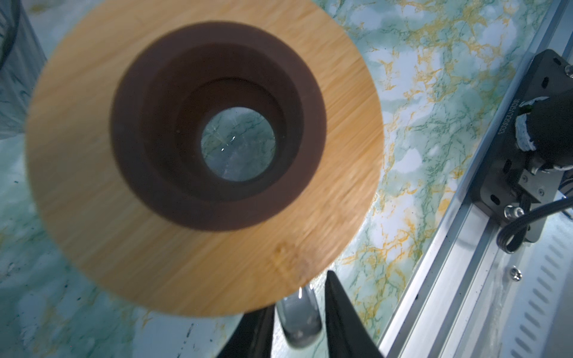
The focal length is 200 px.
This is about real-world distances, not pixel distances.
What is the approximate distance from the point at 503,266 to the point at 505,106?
0.501 feet

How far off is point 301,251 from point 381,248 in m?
0.140

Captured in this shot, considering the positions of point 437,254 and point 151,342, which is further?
point 437,254

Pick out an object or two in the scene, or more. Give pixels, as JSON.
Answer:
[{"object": "dark brown inner collar", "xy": [205, 148]}]

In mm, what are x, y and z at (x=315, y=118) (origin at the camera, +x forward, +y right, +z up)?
(64, 5, 14)

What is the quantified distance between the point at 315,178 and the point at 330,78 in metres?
0.033

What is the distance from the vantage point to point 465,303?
0.562 ft

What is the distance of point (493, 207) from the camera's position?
18.1 centimetres

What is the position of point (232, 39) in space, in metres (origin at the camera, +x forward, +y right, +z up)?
(0.064, -0.021, 0.038)

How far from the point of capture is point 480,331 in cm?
16.8

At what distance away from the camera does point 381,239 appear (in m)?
0.171

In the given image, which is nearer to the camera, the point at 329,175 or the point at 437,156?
the point at 329,175

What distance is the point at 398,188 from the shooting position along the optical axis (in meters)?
0.181

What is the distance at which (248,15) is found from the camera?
0.067 metres

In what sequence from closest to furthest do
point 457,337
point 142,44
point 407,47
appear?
point 142,44 → point 457,337 → point 407,47

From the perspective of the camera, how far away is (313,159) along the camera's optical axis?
61mm

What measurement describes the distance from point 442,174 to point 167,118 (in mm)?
218

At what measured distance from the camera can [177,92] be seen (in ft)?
0.214
